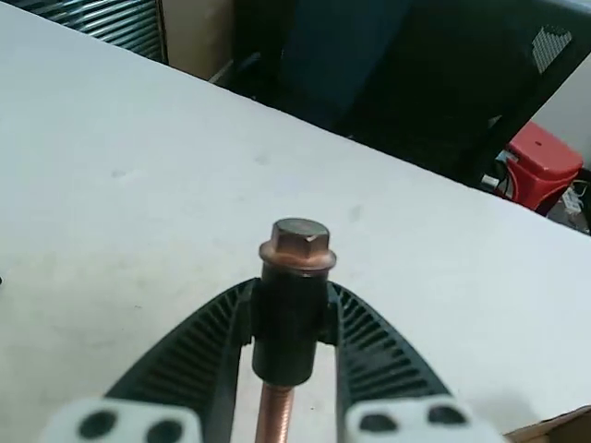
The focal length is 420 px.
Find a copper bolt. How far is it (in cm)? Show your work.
Pixel: (273, 410)
Opposite edges: (258, 412), (289, 417)
Span in the image = √((289 − 258)² + (417 − 412)²) = 31 px
Real span ≈ 1.0 cm
Distance = focal length × real span ÷ span in the image = 420 × 1.0 ÷ 31 = 13.5 cm
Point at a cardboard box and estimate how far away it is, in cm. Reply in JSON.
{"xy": [569, 428], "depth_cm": 27.7}
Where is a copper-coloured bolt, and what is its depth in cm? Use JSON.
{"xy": [296, 246], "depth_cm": 12.0}
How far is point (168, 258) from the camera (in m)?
0.328
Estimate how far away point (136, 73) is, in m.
0.519
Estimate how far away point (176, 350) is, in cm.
9.6
